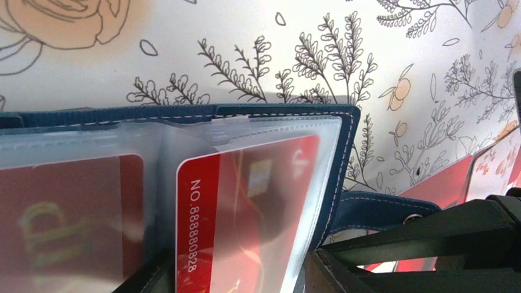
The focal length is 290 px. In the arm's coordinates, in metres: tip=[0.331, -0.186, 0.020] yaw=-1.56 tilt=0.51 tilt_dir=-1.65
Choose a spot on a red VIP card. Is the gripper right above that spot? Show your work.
Red VIP card: at (243, 187)
Spot straight below the gripper: (243, 261)
Gap right in the picture ~ 0.000 m
Gap up in the picture ~ 0.030 m
Picture right, in the arm's axes = (cos(yaw), sin(yaw)) = (cos(-1.56), sin(-1.56)) = (0.011, -1.000)
Picture up, in the arm's axes = (-sin(yaw), cos(yaw)) = (1.000, 0.011)
Move = gap right * picture right + gap up * picture up = 0.000 * (0.011, -1.000) + 0.030 * (1.000, 0.011) = (0.030, 0.000) m
Target = tip + move = (0.331, -0.186) + (0.030, 0.000) = (0.361, -0.186) m
Length of the move = sqrt(0.030**2 + 0.000**2) = 0.030 m
Lined up (within 0.02 m)? 0.030 >= 0.02, so no
